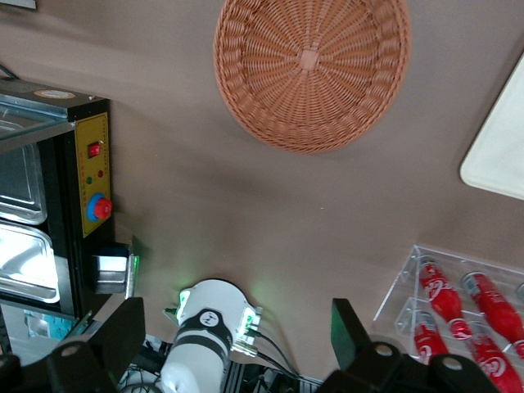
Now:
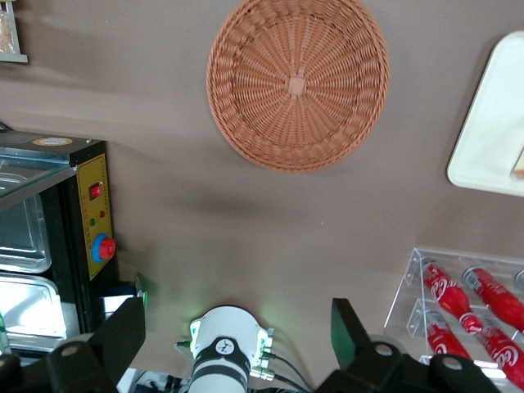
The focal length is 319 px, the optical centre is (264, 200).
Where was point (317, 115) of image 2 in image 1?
[327, 94]
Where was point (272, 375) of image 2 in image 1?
[254, 352]
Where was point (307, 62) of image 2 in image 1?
[323, 35]
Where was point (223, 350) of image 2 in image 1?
[206, 322]
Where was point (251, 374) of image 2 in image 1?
[234, 348]
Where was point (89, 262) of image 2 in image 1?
[83, 220]
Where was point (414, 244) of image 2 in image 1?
[415, 241]
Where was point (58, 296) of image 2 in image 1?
[52, 249]
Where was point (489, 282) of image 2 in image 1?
[488, 289]
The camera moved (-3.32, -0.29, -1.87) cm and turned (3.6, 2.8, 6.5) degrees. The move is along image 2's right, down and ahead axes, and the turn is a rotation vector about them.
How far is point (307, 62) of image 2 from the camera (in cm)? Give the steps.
In image 1: (323, 35)
Lens distortion: small
With the camera's turn undone = (323, 35) rotated by (-3.6, -2.8, -6.5) degrees = (288, 56)
Disparity in x = 288 - 307 = -19 px
Pixels from centre = 288 - 264 = 24 px
Depth = (focal length * move right - pixels from centre * move ahead) / disparity = (319 * (-3.32) - 24 * (-1.87)) / (-19) = (-1059.08 - (-44.88)) / (-19) = -1014.2 / (-19) = 53.4 cm
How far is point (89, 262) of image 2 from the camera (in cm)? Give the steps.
In image 1: (83, 220)
Lens distortion: small
With the camera's turn undone = (83, 220) rotated by (-3.6, -2.8, -6.5) degrees = (65, 263)
Disparity in x = 65 - 89 = -24 px
Pixels from centre = 65 - 264 = -199 px
Depth = (focal length * move right - pixels from centre * move ahead) / disparity = (319 * (-3.32) - (-199) * (-1.87)) / (-24) = (-1059.08 - 372.13) / (-24) = -1431.21 / (-24) = 59.6 cm
